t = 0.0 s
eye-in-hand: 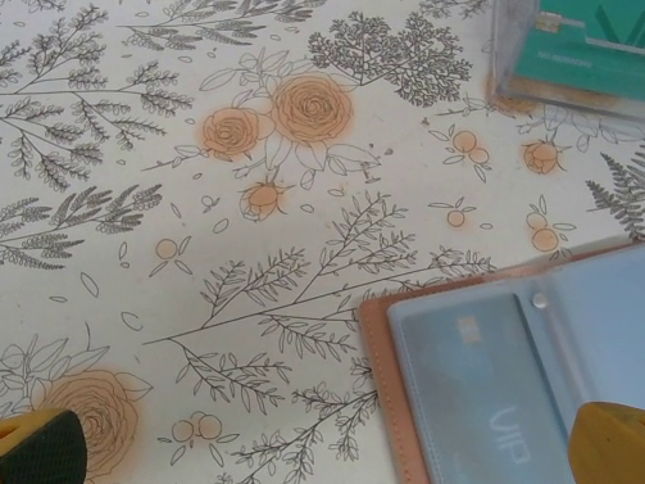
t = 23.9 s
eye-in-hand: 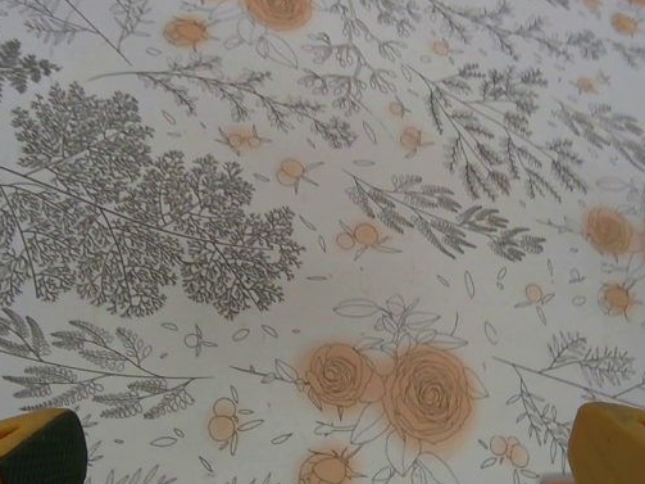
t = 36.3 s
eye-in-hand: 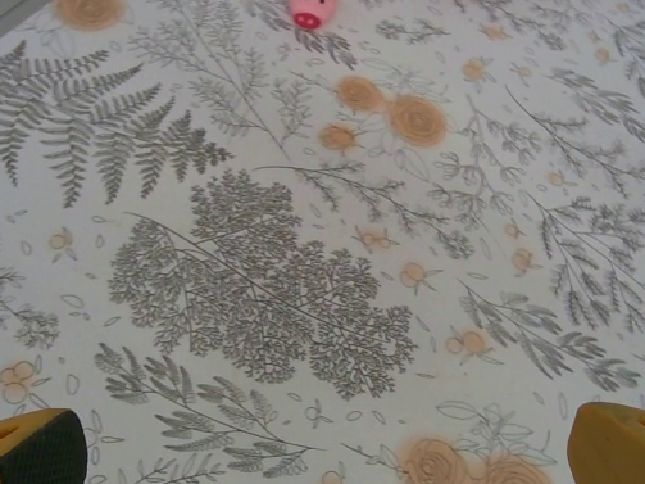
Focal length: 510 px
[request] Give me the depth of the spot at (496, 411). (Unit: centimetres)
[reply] ~25.4 cm
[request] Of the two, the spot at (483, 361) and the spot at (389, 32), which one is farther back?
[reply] the spot at (389, 32)
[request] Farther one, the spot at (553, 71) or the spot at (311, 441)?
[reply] the spot at (553, 71)
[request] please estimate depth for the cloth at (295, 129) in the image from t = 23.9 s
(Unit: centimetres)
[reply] ~25.4 cm
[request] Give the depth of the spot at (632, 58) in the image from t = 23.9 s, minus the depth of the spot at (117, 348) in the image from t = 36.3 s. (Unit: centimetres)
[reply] 10.1 cm
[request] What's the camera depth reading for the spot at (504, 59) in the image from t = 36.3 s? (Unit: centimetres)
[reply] ~36.1 cm
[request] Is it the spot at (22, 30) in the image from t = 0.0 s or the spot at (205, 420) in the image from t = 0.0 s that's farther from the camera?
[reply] the spot at (22, 30) in the image from t = 0.0 s
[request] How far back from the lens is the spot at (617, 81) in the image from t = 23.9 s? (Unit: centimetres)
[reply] ~32.1 cm
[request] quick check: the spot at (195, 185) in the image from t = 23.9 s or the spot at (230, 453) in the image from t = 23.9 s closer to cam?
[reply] the spot at (230, 453) in the image from t = 23.9 s
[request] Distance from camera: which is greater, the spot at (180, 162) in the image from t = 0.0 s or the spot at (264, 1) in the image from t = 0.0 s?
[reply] the spot at (264, 1) in the image from t = 0.0 s
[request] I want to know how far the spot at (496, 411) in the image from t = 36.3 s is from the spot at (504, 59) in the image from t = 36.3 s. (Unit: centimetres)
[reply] ~24.5 cm
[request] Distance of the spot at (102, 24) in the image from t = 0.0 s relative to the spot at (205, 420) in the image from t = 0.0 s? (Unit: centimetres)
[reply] ~20.4 cm
